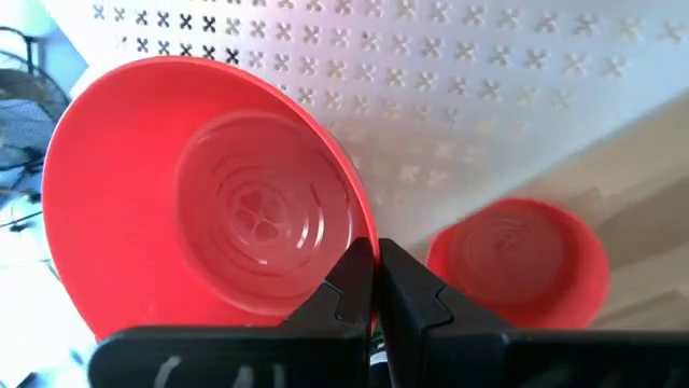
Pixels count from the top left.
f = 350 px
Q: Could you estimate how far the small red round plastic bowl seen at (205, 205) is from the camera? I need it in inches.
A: 6.0 inches
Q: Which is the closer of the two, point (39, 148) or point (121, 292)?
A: point (121, 292)
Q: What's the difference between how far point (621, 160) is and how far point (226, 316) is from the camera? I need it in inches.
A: 3.5 inches
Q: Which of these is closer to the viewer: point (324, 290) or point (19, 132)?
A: point (324, 290)
